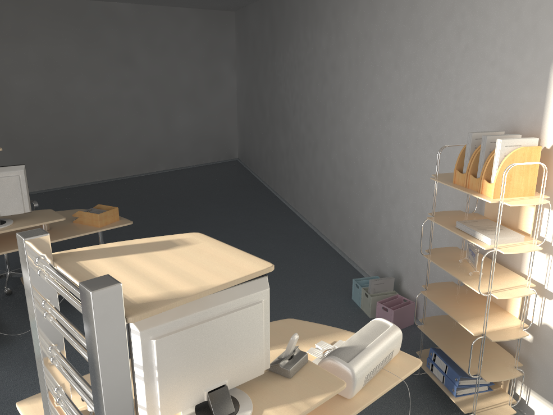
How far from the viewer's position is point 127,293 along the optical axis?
1.29 metres

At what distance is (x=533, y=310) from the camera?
2.83 meters

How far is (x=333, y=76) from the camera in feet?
17.6

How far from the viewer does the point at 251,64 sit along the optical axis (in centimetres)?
893

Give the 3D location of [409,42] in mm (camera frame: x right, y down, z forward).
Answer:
(1030, -1278, 3853)

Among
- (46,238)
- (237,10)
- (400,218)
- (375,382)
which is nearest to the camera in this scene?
(46,238)

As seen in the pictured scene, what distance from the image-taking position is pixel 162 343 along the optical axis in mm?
1531

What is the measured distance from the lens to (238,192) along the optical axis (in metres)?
8.04

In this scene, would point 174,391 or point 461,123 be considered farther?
point 461,123

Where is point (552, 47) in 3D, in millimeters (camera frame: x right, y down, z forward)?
(1418, -821, 2557)

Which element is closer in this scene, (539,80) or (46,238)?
(46,238)

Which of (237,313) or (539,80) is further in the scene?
(539,80)

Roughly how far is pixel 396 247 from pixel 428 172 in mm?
850

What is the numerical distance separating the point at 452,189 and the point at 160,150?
6.94m

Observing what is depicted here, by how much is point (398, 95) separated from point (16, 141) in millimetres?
6206

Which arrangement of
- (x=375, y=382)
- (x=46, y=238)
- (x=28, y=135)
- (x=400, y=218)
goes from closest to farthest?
(x=46, y=238) → (x=375, y=382) → (x=400, y=218) → (x=28, y=135)

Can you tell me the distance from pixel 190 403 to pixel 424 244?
2.67 metres

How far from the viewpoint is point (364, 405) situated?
1993 millimetres

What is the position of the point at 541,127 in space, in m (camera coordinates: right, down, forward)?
(1.42, -0.43, 2.67)

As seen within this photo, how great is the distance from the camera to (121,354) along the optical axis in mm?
1179

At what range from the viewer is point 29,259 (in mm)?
1447

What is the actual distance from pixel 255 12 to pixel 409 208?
221 inches

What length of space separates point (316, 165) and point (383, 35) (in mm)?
2115
